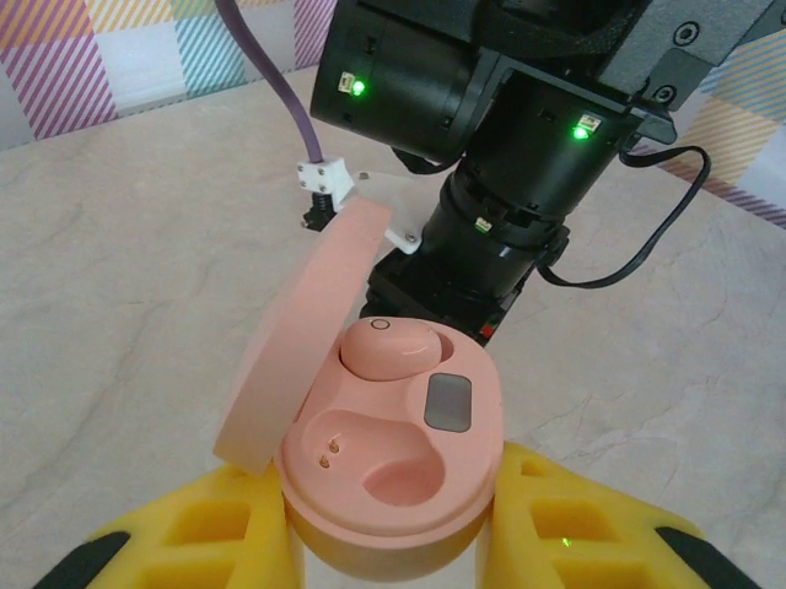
<question>How long is the earbud at its longest point? Use mm.</question>
<answer>20 mm</answer>
<question>Find the distance between the earbud at <391, 349> and the salmon-pink charging case at <375, 414>. Use mm.</question>
<answer>15 mm</answer>
